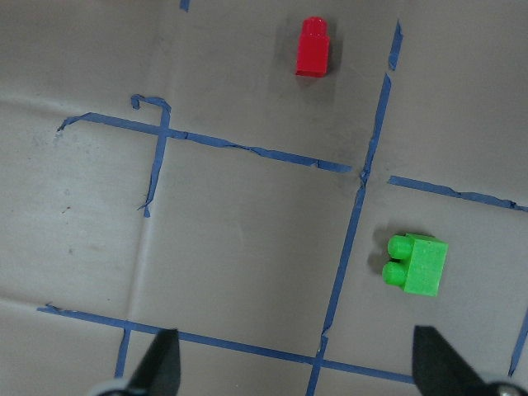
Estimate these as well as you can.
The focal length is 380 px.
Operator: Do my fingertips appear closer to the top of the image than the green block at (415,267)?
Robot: no
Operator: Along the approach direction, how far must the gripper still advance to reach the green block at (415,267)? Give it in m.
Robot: 0.262m
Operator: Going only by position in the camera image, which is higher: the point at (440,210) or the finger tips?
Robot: the point at (440,210)
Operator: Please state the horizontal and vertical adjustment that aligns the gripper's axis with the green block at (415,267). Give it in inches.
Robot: 6.0in to the right / 1.9in down
